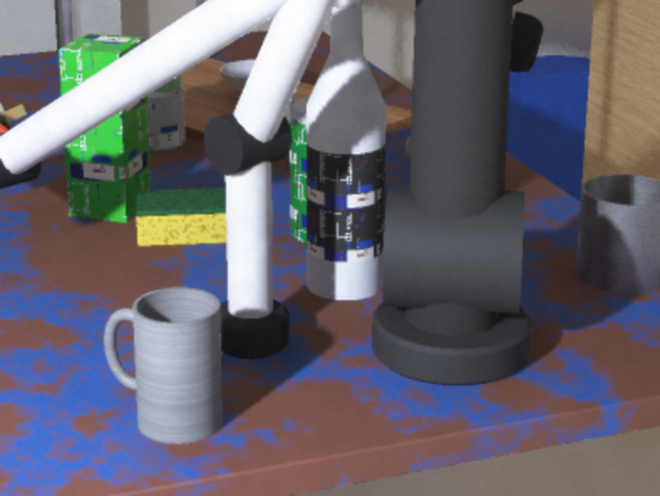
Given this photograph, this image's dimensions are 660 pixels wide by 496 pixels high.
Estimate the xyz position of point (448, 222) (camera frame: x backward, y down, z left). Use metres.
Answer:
(-1.303, -0.022, -0.100)

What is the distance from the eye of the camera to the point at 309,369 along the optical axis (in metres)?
1.353

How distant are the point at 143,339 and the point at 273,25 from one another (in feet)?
0.897

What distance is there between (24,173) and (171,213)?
20.6 cm

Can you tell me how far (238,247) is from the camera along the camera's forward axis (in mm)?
1343

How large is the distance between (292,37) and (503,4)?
7.36 inches

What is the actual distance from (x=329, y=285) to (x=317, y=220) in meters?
0.067

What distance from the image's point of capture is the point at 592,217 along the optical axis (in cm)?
150.0

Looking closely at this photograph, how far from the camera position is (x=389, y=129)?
196.5cm

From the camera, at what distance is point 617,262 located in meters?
1.498

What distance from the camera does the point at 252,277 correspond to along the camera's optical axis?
4.437ft

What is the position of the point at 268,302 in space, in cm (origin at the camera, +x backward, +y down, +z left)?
(-137.2, 4.9, 5.5)

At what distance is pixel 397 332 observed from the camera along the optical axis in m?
1.343

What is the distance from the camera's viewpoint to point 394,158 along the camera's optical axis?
1.879 metres

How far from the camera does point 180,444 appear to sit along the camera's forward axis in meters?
1.229

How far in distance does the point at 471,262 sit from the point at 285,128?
0.197 metres

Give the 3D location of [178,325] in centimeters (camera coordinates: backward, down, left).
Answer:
(-119.1, 6.1, 11.8)
